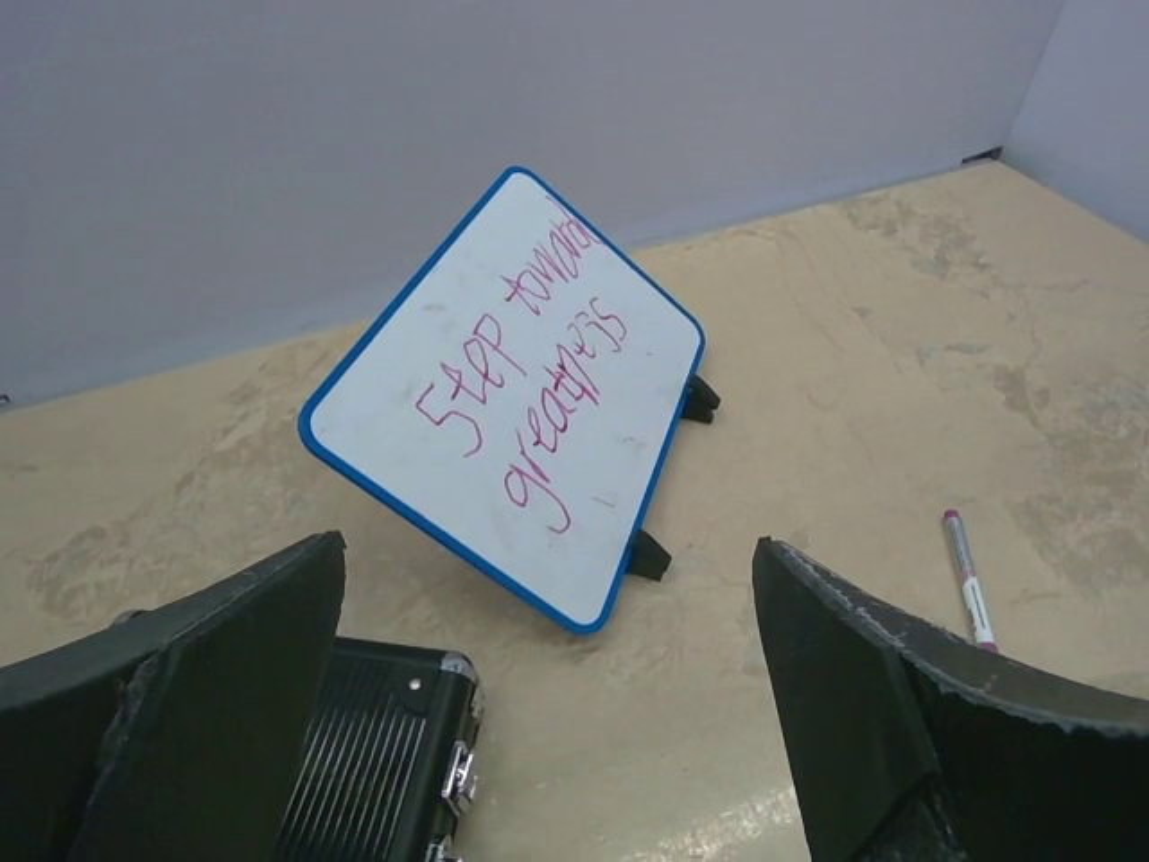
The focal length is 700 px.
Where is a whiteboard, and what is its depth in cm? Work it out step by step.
Position in the image: (505, 408)
Edges: (398, 295), (652, 485)
Span in pixels = √((652 − 398)² + (485 − 295)²) = 317 px
Real span ≈ 20.7 cm
Distance = focal length × real span ÷ span in pixels = 700 × 20.7 ÷ 317 = 45.7 cm
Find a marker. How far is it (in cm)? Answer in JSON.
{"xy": [972, 591], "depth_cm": 44.5}
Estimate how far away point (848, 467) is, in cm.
52.1
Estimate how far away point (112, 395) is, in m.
0.59
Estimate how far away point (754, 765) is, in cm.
37.9
